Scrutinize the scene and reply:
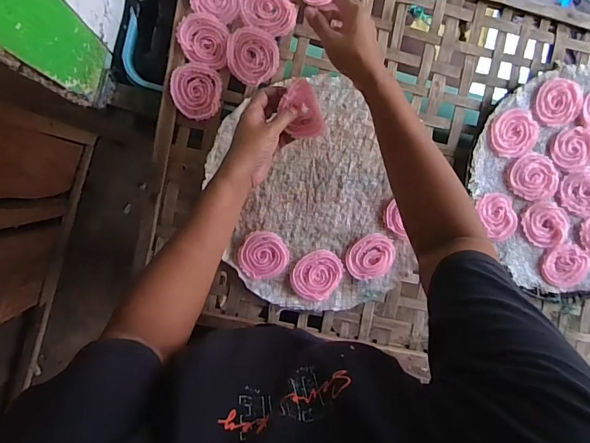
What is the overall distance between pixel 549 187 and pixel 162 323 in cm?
62.8

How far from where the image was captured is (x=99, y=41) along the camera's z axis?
57.1 cm

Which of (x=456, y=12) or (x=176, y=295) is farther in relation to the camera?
(x=456, y=12)

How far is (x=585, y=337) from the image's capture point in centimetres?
73.2

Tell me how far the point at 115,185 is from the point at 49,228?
25.8 centimetres

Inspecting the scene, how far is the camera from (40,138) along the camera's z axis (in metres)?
1.022

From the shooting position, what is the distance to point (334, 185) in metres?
0.668

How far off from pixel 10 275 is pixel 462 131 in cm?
113.6

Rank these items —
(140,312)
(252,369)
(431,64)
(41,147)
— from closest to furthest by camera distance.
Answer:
(252,369) < (140,312) < (431,64) < (41,147)

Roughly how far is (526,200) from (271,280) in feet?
1.433

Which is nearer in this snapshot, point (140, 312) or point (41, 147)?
point (140, 312)

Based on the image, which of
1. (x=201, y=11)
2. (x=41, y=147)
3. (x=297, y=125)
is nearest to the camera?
(x=297, y=125)

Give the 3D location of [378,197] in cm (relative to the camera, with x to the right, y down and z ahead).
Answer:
(13.6, -3.9, 67.5)

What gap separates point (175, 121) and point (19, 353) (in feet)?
4.126

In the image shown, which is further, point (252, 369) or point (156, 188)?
point (156, 188)

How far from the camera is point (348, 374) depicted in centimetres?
34.5

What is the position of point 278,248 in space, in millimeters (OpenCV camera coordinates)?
(-26, 42, 661)

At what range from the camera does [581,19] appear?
26.04 inches

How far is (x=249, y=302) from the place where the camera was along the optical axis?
0.677 metres

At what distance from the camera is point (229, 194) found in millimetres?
487

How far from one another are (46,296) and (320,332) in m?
1.115

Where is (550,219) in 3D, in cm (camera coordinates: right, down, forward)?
(42.0, -0.3, 68.3)

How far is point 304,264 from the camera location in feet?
2.187
